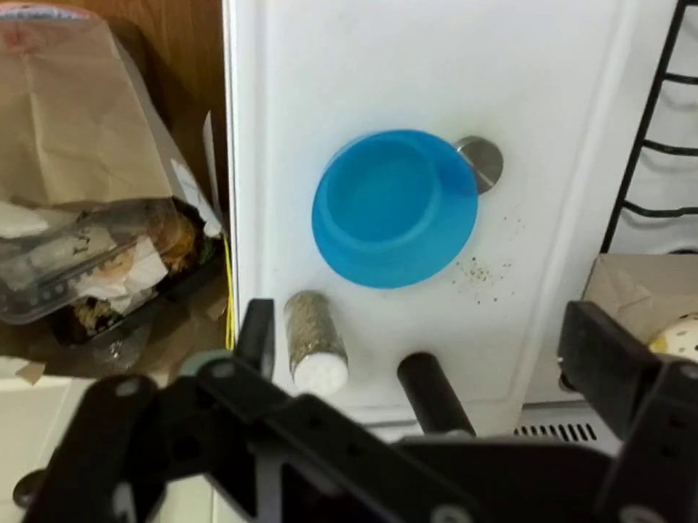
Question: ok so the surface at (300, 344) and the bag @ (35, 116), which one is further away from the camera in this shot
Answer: The bag @ (35, 116) is deeper.

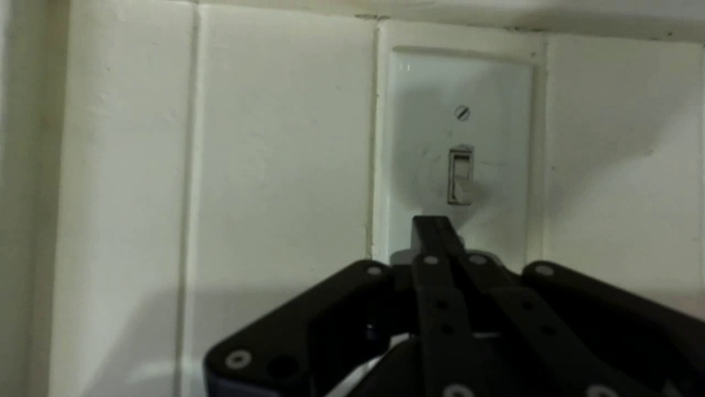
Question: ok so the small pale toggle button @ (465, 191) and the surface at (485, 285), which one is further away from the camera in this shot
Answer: The small pale toggle button @ (465, 191) is deeper.

